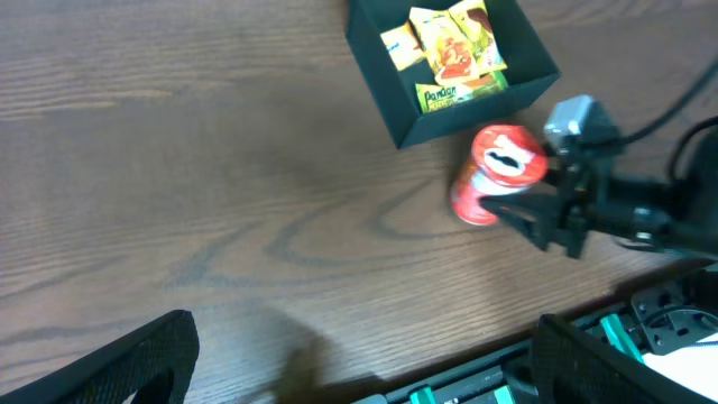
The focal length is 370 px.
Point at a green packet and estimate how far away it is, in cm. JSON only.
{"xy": [440, 97], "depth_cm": 45.8}
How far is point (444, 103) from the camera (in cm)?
45.5
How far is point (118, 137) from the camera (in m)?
0.411
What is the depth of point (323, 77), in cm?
47.1
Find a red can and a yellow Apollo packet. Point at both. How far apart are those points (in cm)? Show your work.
Red can: pixel (507, 164), depth ≈ 34.7 cm
Yellow Apollo packet: pixel (405, 51), depth ≈ 46.7 cm
Offset across the image ≈ 17.8 cm
Depth offset = 46.7 - 34.7 = 12.0 cm
Distance = sqrt(offset across the image^2 + depth offset^2) = sqrt(17.8^2 + 12.0^2) = 21.5 cm
